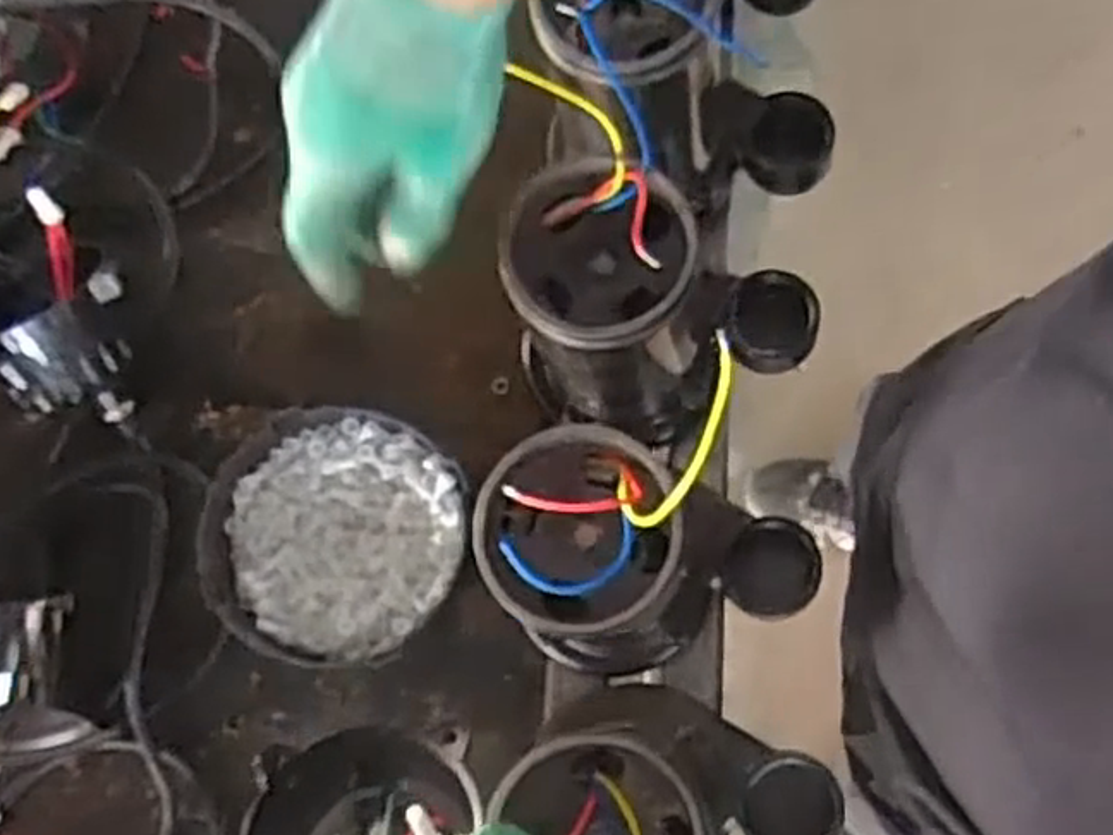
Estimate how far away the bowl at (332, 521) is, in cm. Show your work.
Opposite edges: (197, 536), (467, 536)
Real size ~ 15.5 cm
Size in pixels = 467 - 197 = 270 px
Focal length ~ 1130 px
Distance from the camera = focal length * real size / size in pixels = 1130 * 15.5 / 270 = 64.9 cm
